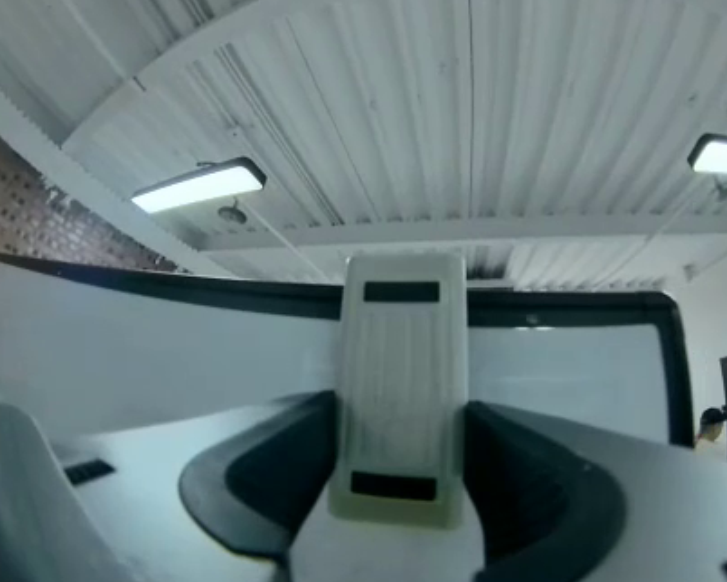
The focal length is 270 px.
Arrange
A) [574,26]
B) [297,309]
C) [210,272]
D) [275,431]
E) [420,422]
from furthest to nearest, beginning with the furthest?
1. [210,272]
2. [574,26]
3. [297,309]
4. [420,422]
5. [275,431]

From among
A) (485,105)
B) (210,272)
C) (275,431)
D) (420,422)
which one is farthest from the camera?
(210,272)

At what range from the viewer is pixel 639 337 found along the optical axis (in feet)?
0.35

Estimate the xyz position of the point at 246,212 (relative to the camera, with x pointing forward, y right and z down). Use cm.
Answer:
(241.5, -109.8, -70.6)

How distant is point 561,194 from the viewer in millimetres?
1564

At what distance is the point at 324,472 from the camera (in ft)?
0.31

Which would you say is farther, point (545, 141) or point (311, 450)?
point (545, 141)

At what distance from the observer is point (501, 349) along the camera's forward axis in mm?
127

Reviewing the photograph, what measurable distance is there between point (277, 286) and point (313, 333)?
0.04 meters

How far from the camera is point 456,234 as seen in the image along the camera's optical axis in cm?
204.0

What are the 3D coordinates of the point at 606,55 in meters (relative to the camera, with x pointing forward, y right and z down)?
(0.644, 1.047, -1.016)

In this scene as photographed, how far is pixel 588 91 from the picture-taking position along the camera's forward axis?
2.750 feet

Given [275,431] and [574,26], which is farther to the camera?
[574,26]

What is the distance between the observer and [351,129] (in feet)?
4.55

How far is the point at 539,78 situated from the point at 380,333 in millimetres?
1479

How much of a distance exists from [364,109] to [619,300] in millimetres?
1487

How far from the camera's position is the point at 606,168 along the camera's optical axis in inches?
48.91

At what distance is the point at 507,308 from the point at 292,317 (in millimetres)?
118

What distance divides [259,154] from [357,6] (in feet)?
3.76

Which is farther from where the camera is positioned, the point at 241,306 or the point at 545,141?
the point at 545,141

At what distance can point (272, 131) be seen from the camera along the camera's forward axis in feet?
4.79

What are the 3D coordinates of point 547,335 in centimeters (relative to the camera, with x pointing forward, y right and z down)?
(12.3, 9.3, 2.5)

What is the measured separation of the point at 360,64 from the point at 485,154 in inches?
34.59
